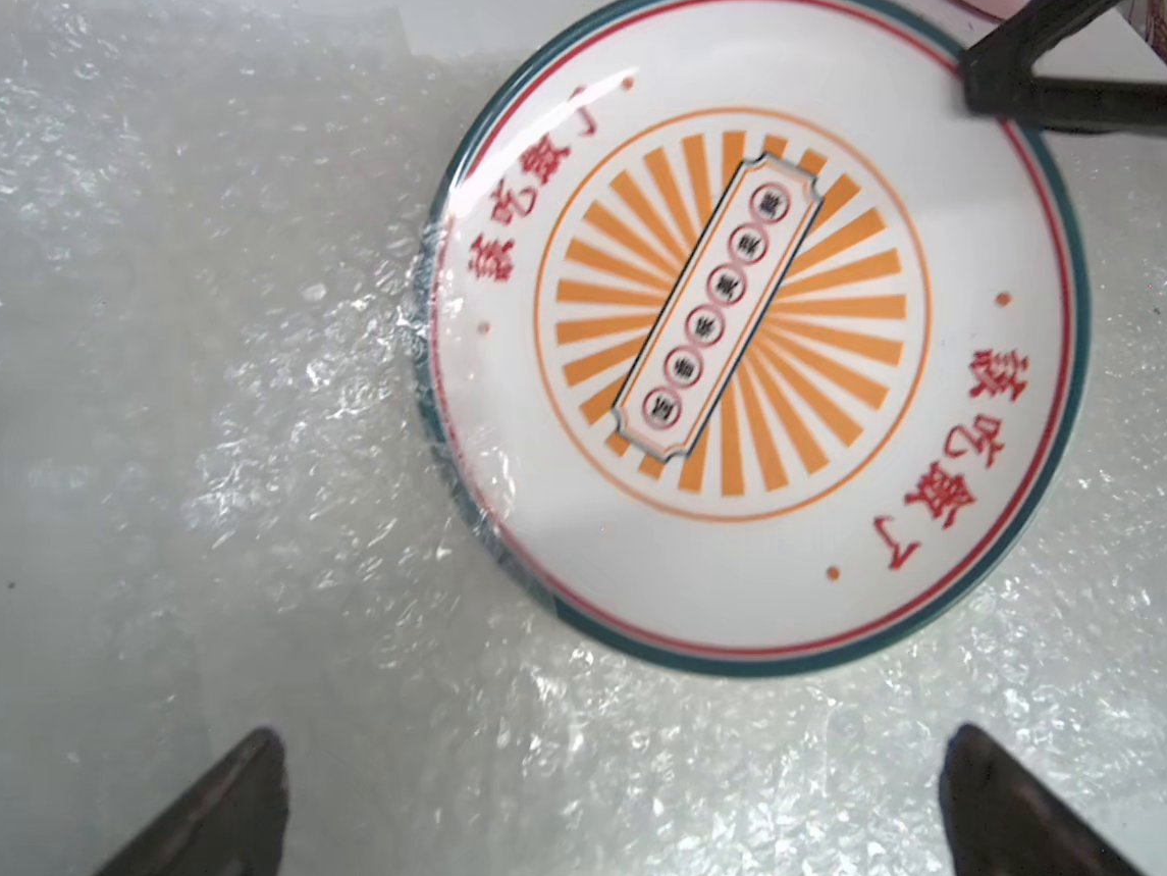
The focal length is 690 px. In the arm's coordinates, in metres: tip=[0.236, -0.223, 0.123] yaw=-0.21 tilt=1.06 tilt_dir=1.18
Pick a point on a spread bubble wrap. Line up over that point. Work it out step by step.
Spread bubble wrap: at (113, 408)
Spot straight below the gripper: (489, 792)
Offset right in the image ≈ -0.118 m
Offset up in the image ≈ 0.090 m
Image right, in the arm's axes = (cos(yaw), sin(yaw)) = (cos(-0.21), sin(-0.21)) = (0.978, -0.208)
Image up, in the arm's axes = (-sin(yaw), cos(yaw)) = (0.208, 0.978)
Move = offset right × image right + offset up × image up = -0.118 × (0.978, -0.208) + 0.090 × (0.208, 0.978) = (-0.097, 0.113) m
Target = tip + move = (0.236, -0.223) + (-0.097, 0.113) = (0.139, -0.110) m
Distance to move = √((-0.097)² + 0.113²) = 0.149 m
Lined up to begin with (within 0.02 m)? 0.149 ≥ 0.02, so no
